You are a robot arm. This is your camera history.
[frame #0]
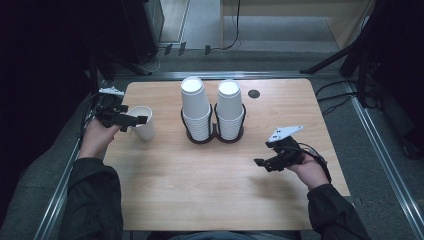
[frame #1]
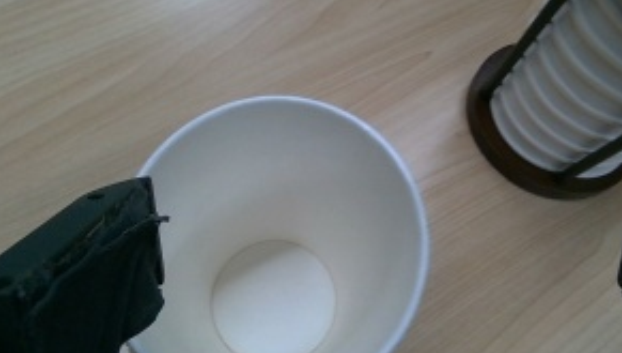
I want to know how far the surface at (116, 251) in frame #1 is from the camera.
0.076 m.
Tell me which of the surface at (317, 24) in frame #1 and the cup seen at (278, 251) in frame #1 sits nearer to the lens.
Looks like the cup seen at (278, 251) in frame #1.
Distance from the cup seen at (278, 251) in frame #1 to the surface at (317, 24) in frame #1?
My estimate is 0.155 m.
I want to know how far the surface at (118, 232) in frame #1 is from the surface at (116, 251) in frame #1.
About 0.004 m, straight-line.
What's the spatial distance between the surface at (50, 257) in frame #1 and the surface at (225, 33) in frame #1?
roughly 0.250 m
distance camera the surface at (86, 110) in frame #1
Somewhere near 0.261 m.
